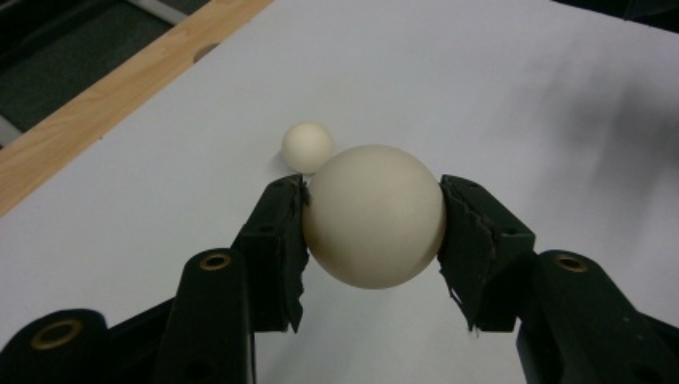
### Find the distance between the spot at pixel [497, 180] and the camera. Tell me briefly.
Depth: 27.2 cm.

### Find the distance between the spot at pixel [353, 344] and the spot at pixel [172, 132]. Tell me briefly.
Roughly 23.6 cm in a straight line.

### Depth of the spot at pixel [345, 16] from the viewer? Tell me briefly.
38.7 cm, roughly.

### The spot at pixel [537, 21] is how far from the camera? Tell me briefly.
About 37.2 cm.

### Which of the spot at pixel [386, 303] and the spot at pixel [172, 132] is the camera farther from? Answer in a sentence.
That would be the spot at pixel [172, 132].

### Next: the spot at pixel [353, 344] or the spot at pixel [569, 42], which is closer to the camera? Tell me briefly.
Should be the spot at pixel [353, 344].

